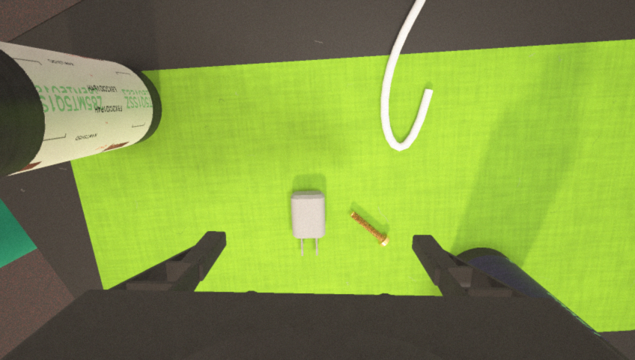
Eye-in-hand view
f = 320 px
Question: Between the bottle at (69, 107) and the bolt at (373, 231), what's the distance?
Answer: around 22 centimeters

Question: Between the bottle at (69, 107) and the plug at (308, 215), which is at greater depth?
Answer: the plug

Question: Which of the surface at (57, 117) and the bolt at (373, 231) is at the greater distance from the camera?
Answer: the bolt at (373, 231)

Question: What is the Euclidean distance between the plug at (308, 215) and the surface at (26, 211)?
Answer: around 25 centimeters

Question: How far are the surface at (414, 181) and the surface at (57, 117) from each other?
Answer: around 24 centimeters

